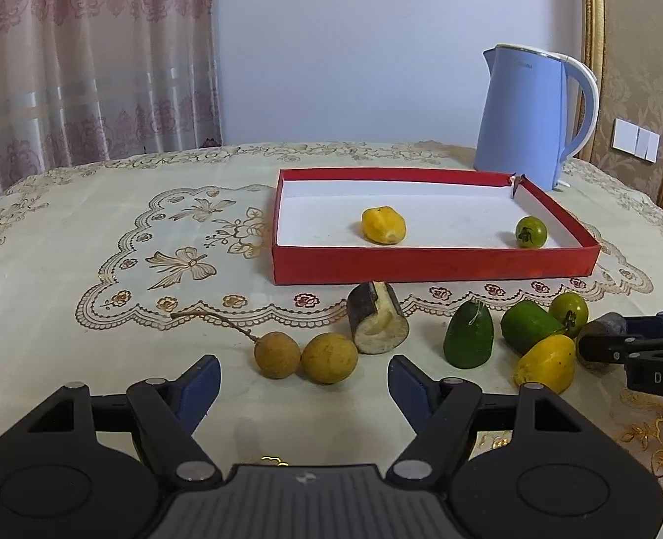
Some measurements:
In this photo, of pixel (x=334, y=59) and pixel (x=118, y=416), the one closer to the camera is pixel (x=118, y=416).
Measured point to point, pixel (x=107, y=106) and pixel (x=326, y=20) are 29.8 in apart.
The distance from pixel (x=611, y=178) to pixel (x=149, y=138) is 53.4 in.
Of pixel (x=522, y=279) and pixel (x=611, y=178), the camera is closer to pixel (x=522, y=279).
